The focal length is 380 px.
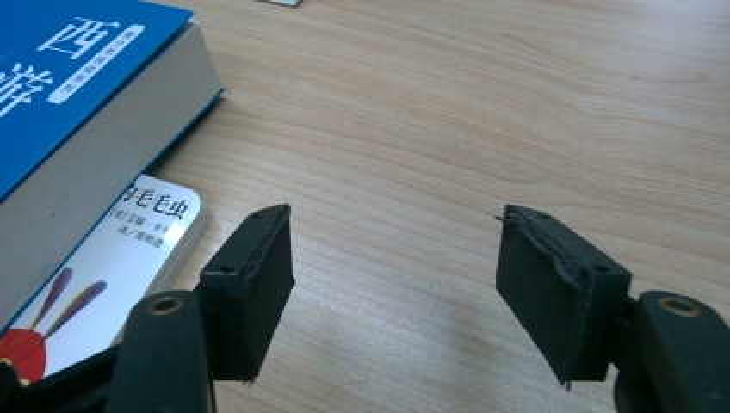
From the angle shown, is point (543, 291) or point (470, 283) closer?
point (543, 291)

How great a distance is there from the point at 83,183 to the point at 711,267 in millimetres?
224

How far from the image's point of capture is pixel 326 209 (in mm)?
153

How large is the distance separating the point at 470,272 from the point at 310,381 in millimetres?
67

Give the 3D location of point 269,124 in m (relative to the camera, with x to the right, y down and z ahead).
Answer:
(-0.045, -0.039, 0.179)

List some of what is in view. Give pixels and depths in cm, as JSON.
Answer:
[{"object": "blue book", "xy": [78, 86], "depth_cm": 13.0}, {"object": "booklet", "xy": [129, 250], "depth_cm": 13.5}]

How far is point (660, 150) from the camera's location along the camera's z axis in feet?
0.523

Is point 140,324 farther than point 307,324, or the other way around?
point 307,324

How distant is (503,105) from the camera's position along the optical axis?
17.7 cm

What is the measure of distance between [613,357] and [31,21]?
22.9cm

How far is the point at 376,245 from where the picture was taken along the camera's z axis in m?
0.144

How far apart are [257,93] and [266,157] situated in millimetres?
43

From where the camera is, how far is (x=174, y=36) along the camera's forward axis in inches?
5.81

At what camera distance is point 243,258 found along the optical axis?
2.72 inches

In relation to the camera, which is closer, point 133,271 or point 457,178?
point 133,271

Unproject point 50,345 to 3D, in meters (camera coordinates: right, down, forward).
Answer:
(-0.101, 0.045, 0.119)

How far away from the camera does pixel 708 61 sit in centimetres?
18.6

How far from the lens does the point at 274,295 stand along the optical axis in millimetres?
81
